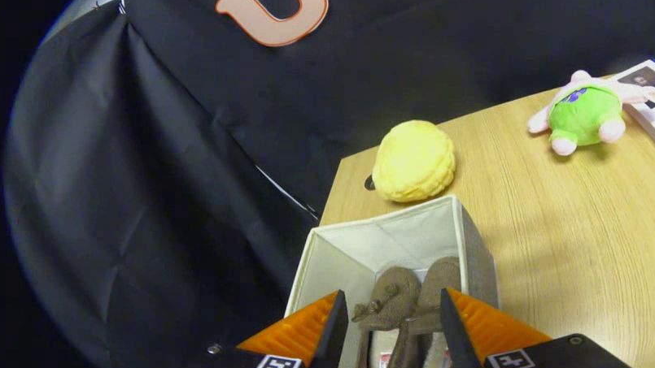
Input: How far back from the lens is the point at (578, 195)? No need to be exact. Answer in a sentence.
Output: In camera coordinates, the point at (578, 195) has a depth of 26 cm.
Input: I'd like the distance from the camera to the yellow plush ball located at (414, 161). No need to be exact. Answer in a sentence.
Output: From the lens, the yellow plush ball located at (414, 161) is about 41 cm away.
Input: How far back from the lens is the point at (224, 28)? No need to be exact. Answer in a sentence.
Output: The photo places the point at (224, 28) at a depth of 62 cm.
Input: How far is it from the point at (259, 123) over to the yellow plush ball located at (414, 161)? No need to be exact. Answer in a sentence.
Output: Measured in 3D, the distance from the point at (259, 123) to the yellow plush ball located at (414, 161) is 61 cm.
Input: Of the point at (495, 166) and the point at (259, 123), which lies nearer to the camera? Answer in a sentence.
Output: Of the point at (495, 166) and the point at (259, 123), the lower depth value goes to the point at (495, 166).
